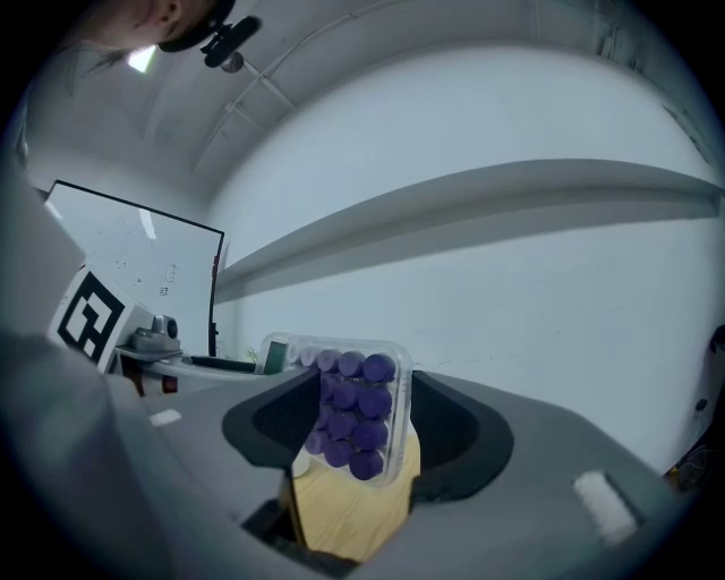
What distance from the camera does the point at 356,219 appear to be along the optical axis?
1.812 feet

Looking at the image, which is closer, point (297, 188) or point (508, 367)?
point (508, 367)

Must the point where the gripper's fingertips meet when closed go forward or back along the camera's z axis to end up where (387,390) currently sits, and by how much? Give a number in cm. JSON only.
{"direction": "back", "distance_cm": 1.9}

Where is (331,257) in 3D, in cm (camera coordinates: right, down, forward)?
(-13.8, -11.7, 68.8)

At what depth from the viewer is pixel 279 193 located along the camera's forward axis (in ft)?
2.348

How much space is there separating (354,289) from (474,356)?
1.445 feet

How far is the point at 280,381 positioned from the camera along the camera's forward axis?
0.065 metres

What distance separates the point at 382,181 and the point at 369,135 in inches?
11.08

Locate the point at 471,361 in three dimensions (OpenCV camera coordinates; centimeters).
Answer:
(29.8, 21.1, 40.8)

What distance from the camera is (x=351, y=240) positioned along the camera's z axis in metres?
0.654

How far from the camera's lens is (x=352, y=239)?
2.138 feet

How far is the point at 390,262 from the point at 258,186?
0.973m

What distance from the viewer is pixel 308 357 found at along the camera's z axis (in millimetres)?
106

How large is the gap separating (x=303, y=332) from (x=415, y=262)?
1.735 ft

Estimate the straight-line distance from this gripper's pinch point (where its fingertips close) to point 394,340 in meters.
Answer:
0.440

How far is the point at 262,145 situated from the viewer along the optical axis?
1123 millimetres

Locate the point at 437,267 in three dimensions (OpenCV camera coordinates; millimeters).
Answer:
(223, -56, 497)

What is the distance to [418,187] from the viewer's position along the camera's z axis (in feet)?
1.374

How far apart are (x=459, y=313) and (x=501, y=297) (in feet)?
0.421

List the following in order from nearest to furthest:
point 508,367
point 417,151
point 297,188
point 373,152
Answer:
point 508,367 < point 417,151 < point 373,152 < point 297,188

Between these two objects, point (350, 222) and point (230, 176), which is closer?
point (350, 222)

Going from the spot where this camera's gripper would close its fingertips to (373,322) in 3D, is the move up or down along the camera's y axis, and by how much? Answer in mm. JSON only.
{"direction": "down", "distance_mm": 68}

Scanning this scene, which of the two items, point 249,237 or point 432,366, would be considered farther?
point 249,237

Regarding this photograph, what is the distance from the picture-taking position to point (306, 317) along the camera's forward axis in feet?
2.276

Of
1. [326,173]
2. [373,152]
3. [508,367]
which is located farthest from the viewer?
[326,173]

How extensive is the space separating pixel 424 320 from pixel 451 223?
0.318 metres

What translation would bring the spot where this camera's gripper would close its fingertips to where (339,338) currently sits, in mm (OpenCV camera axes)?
(-87, 138, 501)
